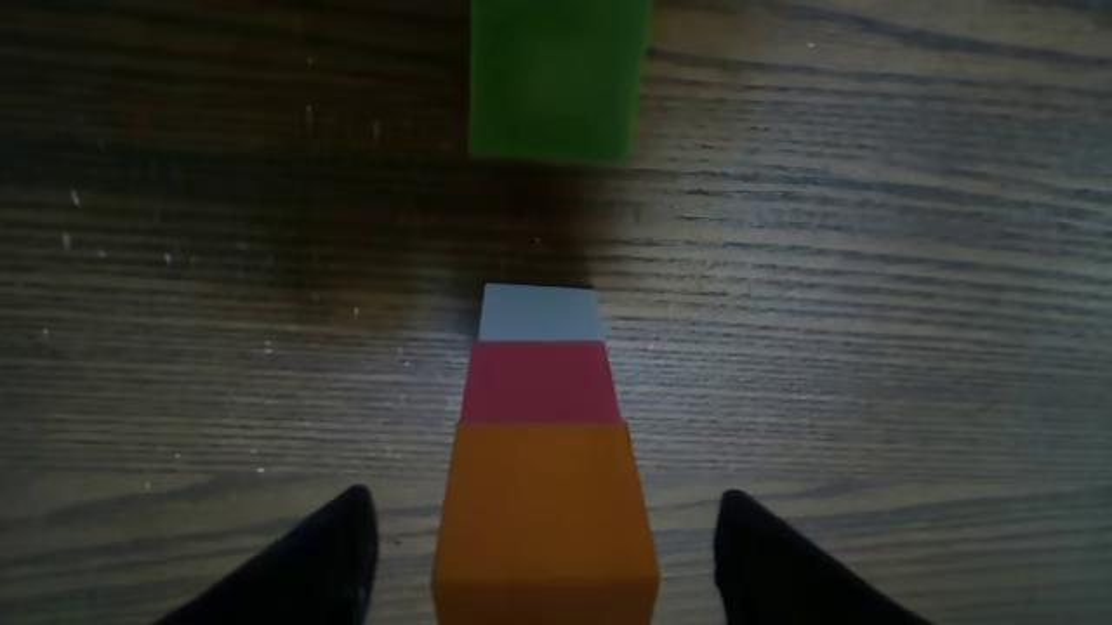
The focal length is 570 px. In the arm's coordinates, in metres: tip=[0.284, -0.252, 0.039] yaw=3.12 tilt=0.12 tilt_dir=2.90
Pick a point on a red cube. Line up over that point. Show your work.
Red cube: pixel (541, 382)
Spot straight below the gripper: (534, 362)
Offset right in the image ≈ 0.000 m
Offset up in the image ≈ 0.022 m (as if seen from straight overhead; perspective puts the point's pixel below the landing spot)
Image right, in the arm's axes = (cos(yaw), sin(yaw)) = (cos(3.12), sin(3.12)) = (-1.000, 0.022)
Image up, in the arm's axes = (-sin(yaw), cos(yaw)) = (-0.022, -1.000)
Move = offset right × image right + offset up × image up = 0.000 × (-1.000, 0.022) + 0.022 × (-0.022, -1.000) = (0.000, -0.022) m
Goal = tip + move = (0.284, -0.252) + (0.000, -0.022) = (0.284, -0.274) m
Length of the move = √(0.000² + (-0.022)²) = 0.022 m
Lined up before moving (within 0.02 m)? 0.022 ≥ 0.02, so no
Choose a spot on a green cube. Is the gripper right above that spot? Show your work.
Green cube: pixel (556, 78)
Spot straight below the gripper: (534, 362)
Offset right in the image ≈ 0.004 m
Offset up in the image ≈ 0.068 m
Image right, in the arm's axes = (cos(yaw), sin(yaw)) = (cos(3.12), sin(3.12)) = (-1.000, 0.022)
Image up, in the arm's axes = (-sin(yaw), cos(yaw)) = (-0.022, -1.000)
Move = offset right × image right + offset up × image up = 0.004 × (-1.000, 0.022) + 0.068 × (-0.022, -1.000) = (-0.005, -0.068) m
Goal = tip + move = (0.284, -0.252) + (-0.005, -0.068) = (0.279, -0.320) m
Length of the move = √((-0.005)² + (-0.068)²) = 0.068 m
Lined up (within 0.02 m)? 0.068 ≥ 0.02, so no
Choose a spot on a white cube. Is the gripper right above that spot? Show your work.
White cube: pixel (541, 313)
Spot straight below the gripper: (534, 362)
Offset right in the image ≈ 0.002 m
Offset up in the image ≈ 0.020 m
Image right, in the arm's axes = (cos(yaw), sin(yaw)) = (cos(3.12), sin(3.12)) = (-1.000, 0.022)
Image up, in the arm's axes = (-sin(yaw), cos(yaw)) = (-0.022, -1.000)
Move = offset right × image right + offset up × image up = 0.002 × (-1.000, 0.022) + 0.020 × (-0.022, -1.000) = (-0.002, -0.020) m
Goal = tip + move = (0.284, -0.252) + (-0.002, -0.020) = (0.282, -0.272) m
Length of the move = √((-0.002)² + (-0.020)²) = 0.02010 m
Lined up (within 0.02 m)? 0.02010 ≥ 0.02, so no
